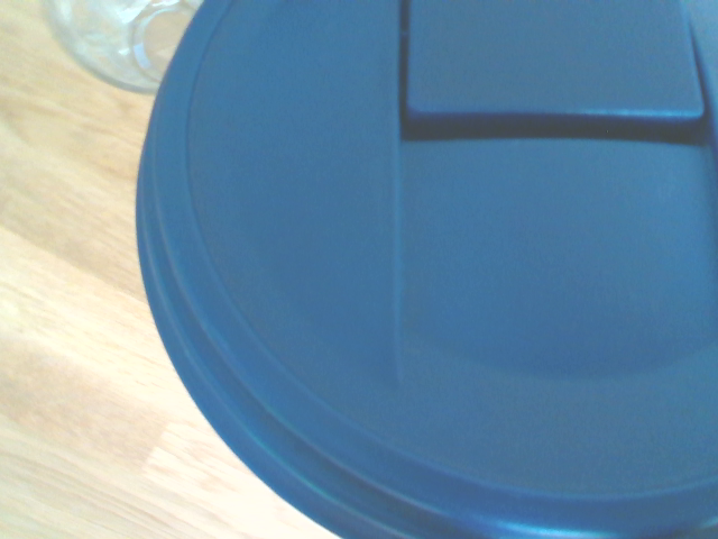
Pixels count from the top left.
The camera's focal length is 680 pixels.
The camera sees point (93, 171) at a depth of 0.420 m.
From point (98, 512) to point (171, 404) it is 0.081 m.
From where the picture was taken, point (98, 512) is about 0.439 m away.
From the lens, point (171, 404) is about 0.445 m away.
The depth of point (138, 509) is 0.445 m.
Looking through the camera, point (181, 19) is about 0.415 m away.
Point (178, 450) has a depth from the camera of 0.449 m.
